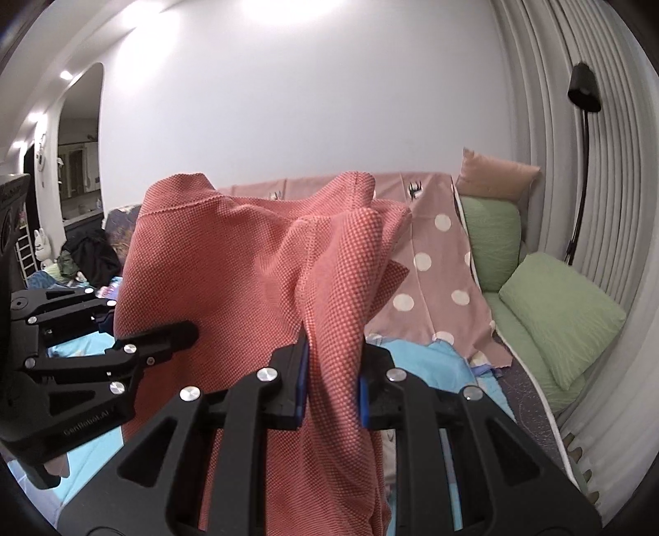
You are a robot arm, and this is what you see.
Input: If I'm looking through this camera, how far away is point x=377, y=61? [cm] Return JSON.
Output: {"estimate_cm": 91.9}
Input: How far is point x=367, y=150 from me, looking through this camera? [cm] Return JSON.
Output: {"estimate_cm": 104.6}
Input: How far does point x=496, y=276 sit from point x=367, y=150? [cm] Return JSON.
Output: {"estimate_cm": 78.7}
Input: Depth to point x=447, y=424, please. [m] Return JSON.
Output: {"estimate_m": 0.060}
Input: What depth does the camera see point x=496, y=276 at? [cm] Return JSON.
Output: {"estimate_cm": 90.5}
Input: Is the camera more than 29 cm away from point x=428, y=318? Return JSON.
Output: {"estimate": true}
